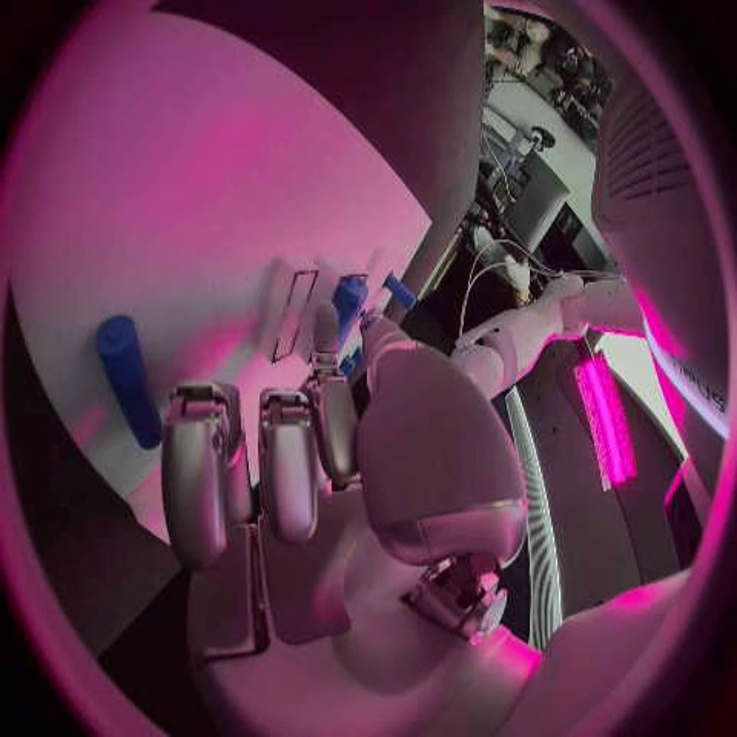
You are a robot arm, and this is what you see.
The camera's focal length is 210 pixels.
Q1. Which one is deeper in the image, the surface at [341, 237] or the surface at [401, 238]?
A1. the surface at [401, 238]

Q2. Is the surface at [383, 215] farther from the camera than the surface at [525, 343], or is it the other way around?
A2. the surface at [525, 343]

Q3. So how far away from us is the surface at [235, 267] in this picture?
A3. about 3.0 in

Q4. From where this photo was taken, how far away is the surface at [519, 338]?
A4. about 12.9 in

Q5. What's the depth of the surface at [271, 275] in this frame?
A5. about 3.9 in

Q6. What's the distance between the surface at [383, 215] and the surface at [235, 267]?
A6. about 5.0 in

